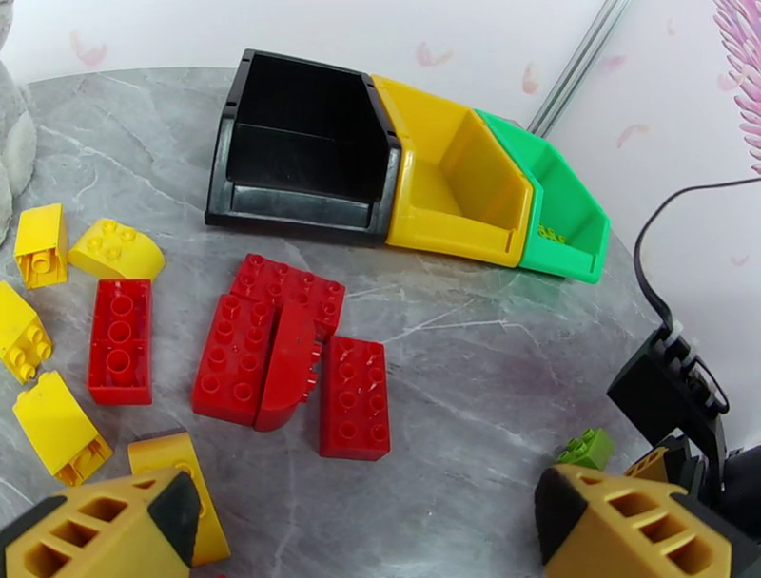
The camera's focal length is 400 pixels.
The containers at (457, 249) are on the left or the right of the end effector?
right
Ignoring left-right and up-down, how far ahead of the fingers along the tool axis is the containers at (457, 249) in cm? Just the number.
21.5
